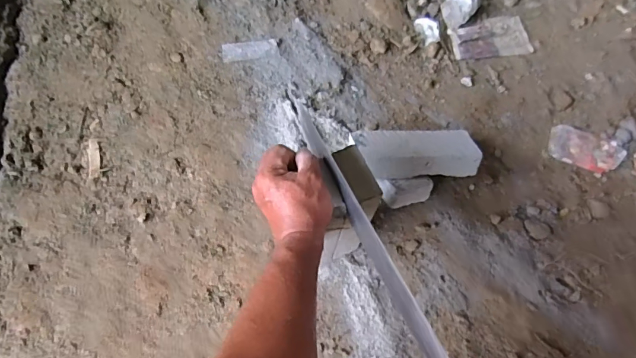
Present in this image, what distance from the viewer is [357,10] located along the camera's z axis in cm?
84.7

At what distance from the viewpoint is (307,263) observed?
40.9 centimetres

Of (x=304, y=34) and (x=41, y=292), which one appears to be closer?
(x=41, y=292)

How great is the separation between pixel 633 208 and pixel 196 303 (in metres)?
0.727

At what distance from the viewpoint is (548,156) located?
741 mm

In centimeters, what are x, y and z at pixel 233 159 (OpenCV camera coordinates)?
(-14.4, -3.3, 72.2)

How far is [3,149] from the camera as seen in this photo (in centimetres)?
80.9

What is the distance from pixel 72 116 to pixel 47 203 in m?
0.175

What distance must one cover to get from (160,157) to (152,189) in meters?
0.060

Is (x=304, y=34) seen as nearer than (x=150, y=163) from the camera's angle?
No

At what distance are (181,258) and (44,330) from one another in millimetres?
234

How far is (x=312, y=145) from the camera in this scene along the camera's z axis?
71.4 centimetres

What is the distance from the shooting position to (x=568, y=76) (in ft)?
2.616

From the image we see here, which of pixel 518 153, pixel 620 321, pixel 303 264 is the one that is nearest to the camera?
pixel 303 264

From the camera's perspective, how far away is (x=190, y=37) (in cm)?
81.3

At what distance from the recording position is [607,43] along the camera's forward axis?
32.56 inches

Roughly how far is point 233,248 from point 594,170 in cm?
62.2

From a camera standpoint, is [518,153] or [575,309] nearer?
[575,309]

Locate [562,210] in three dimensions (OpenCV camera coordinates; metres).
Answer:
(0.404, 0.052, 0.698)

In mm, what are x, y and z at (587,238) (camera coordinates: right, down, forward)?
(434, 96, 682)

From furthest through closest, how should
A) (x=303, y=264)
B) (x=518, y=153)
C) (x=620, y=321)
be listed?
1. (x=518, y=153)
2. (x=620, y=321)
3. (x=303, y=264)

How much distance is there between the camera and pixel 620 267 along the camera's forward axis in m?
0.658

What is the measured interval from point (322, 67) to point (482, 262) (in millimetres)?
435
